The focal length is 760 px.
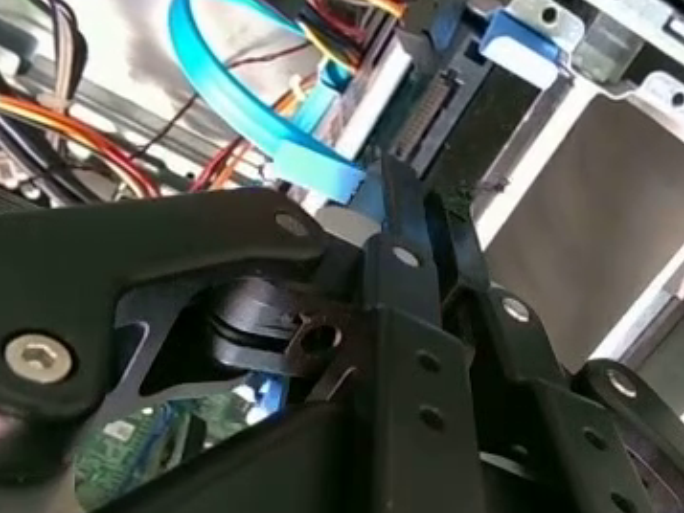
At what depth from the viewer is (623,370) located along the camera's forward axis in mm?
122

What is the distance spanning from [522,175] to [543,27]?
0.04m

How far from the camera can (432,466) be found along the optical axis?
2.97 inches

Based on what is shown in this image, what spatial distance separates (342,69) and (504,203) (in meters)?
0.08

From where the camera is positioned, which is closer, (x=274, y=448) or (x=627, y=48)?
(x=274, y=448)

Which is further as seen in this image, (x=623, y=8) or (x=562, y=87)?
(x=562, y=87)

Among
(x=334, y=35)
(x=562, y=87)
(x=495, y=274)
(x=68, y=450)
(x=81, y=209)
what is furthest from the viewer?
(x=495, y=274)

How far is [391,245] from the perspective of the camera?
0.12 metres

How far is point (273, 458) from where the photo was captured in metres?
0.08

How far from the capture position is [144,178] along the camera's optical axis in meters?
0.26

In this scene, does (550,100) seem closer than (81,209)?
No

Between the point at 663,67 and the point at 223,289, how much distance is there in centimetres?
11.5

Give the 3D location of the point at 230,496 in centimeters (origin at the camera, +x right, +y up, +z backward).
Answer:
(-1.0, -2.3, -7.1)

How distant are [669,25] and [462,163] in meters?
0.05

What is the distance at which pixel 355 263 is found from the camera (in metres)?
0.12

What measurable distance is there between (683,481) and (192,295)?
0.07 m

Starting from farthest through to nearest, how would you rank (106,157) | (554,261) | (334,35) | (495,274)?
1. (495,274)
2. (554,261)
3. (106,157)
4. (334,35)

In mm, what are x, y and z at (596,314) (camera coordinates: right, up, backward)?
(74, -17, -219)

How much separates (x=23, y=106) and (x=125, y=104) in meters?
0.11

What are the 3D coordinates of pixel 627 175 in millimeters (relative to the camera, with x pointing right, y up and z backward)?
(94, 27, -248)

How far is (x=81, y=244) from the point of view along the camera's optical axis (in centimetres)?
8.8

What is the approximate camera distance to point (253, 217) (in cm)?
11.0

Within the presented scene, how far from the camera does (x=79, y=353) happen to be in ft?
0.24
